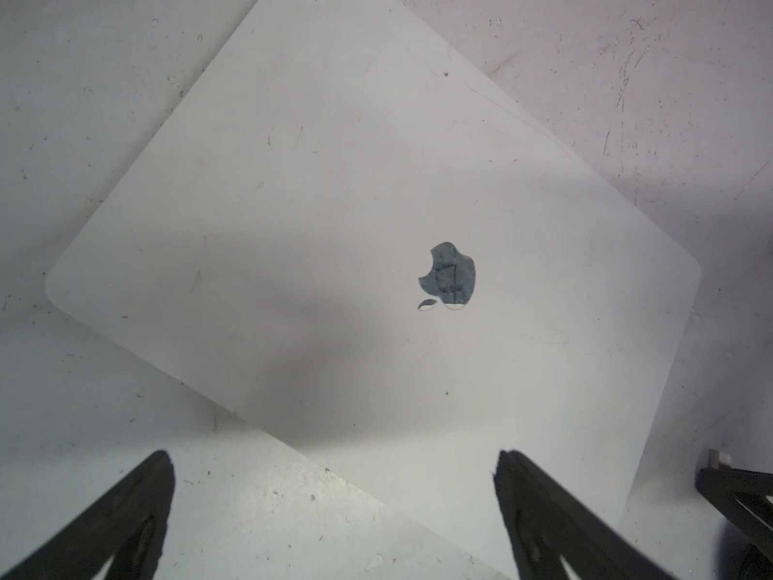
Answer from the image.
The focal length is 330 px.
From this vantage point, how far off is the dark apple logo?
I'd estimate 16.9 cm.

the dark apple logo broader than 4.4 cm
Nope

